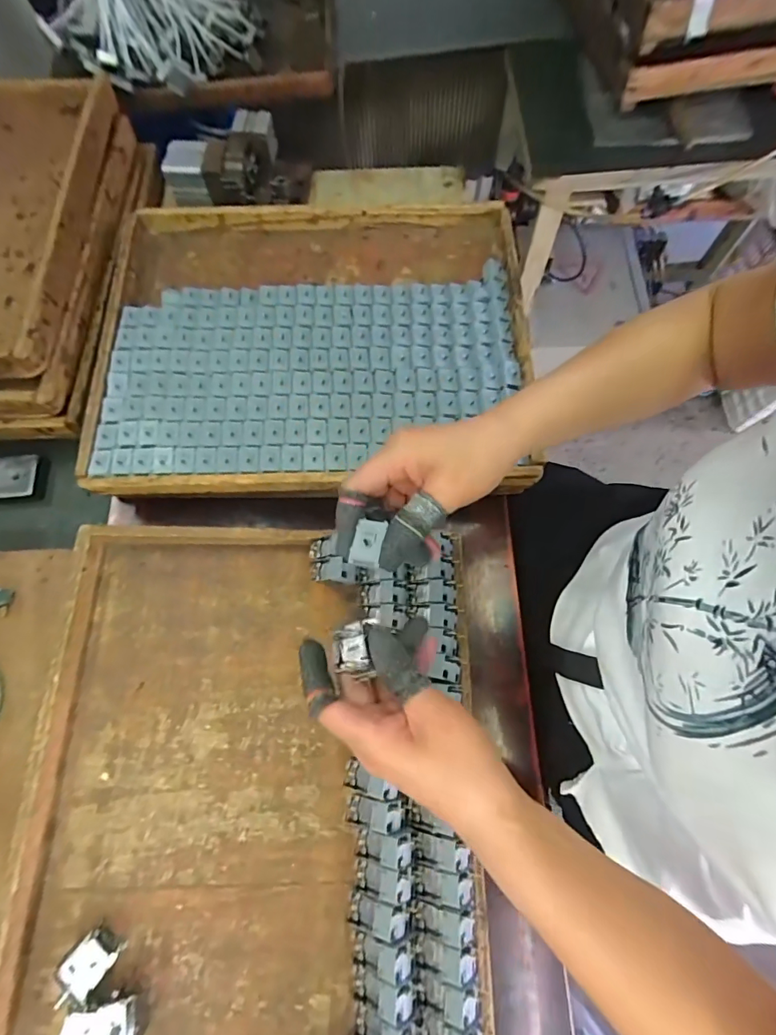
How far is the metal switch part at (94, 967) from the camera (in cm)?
36.1
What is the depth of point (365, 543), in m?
0.299
